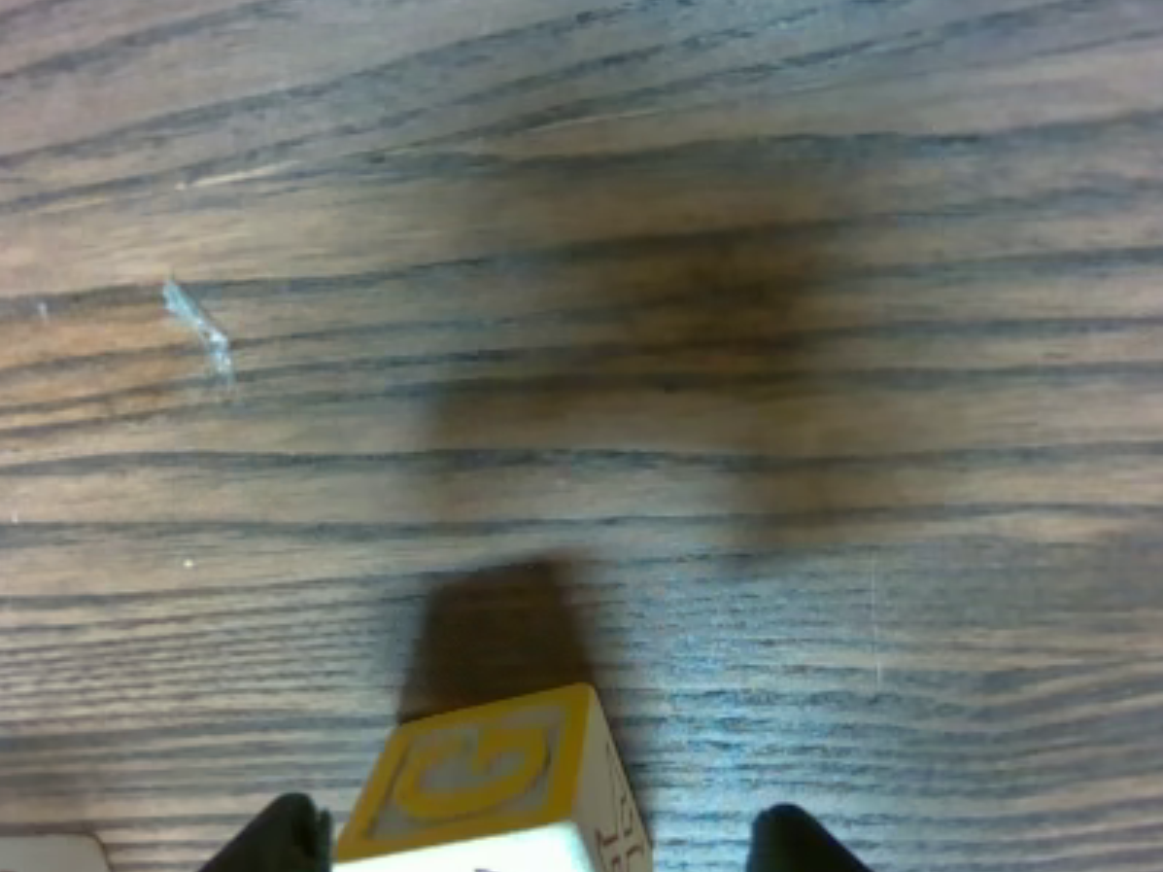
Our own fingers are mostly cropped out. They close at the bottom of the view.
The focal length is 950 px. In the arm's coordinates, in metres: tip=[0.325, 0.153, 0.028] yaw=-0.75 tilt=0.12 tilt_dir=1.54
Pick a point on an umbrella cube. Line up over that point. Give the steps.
Umbrella cube: at (491, 855)
Going straight down, the gripper lands at: (566, 810)
Offset right in the picture ≈ -0.008 m
Offset up in the picture ≈ -0.003 m
Picture right, in the arm's axes = (cos(yaw), sin(yaw)) = (cos(-0.75), sin(-0.75)) = (0.732, -0.682)
Picture up, in the arm's axes = (-sin(yaw), cos(yaw)) = (0.682, 0.732)
Move = offset right * picture right + offset up * picture up = -0.008 * (0.732, -0.682) + (-0.003) * (0.682, 0.732) = (-0.008, 0.003) m
New position = tip + move = (0.325, 0.153) + (-0.008, 0.003) = (0.317, 0.156) m
Distance to move = sqrt((-0.008)^2 + 0.003^2) = 0.009 m
Lined up before moving (within 0.02 m)? 0.009 < 0.02, so yes
